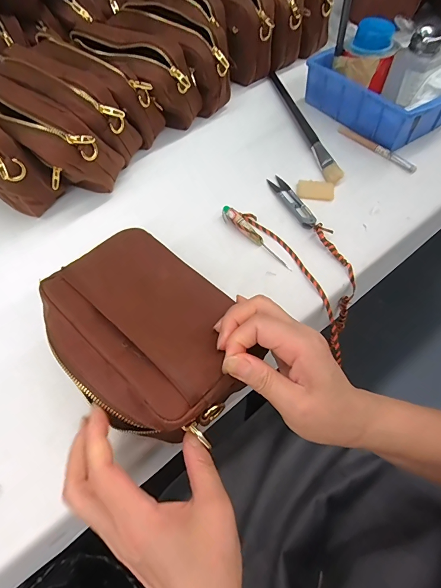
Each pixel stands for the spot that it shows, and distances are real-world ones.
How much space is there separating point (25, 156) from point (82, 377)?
0.921 ft

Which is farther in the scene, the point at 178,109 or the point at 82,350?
the point at 178,109

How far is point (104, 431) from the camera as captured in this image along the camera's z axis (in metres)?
0.238

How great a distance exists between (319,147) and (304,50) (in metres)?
0.296

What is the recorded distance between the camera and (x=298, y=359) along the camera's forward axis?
240mm

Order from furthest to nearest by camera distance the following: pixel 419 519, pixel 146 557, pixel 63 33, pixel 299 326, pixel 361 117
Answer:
pixel 63 33, pixel 361 117, pixel 419 519, pixel 299 326, pixel 146 557

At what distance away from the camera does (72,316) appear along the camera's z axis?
0.280 metres

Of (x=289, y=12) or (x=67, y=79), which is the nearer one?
(x=67, y=79)

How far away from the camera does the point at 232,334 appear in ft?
0.849

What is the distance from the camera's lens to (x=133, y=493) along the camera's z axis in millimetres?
215

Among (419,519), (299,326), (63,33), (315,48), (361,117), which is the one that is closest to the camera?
(299,326)

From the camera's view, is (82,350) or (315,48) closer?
(82,350)

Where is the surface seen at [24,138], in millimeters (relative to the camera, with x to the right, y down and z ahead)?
(-213, -169, 382)

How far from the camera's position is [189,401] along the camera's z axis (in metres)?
0.245

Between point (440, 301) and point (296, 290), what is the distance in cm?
131.7

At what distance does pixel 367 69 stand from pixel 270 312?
45.7 cm

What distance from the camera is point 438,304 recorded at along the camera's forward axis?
56.17 inches

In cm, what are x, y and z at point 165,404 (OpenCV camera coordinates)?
(-3.7, 7.5, 23.9)

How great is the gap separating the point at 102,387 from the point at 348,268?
28.2 cm

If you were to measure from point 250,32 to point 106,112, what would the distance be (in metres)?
0.302

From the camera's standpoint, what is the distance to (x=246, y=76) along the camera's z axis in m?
0.608

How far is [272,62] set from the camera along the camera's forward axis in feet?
2.042

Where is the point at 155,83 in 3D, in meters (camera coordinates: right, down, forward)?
(-0.086, -0.280, 0.468)
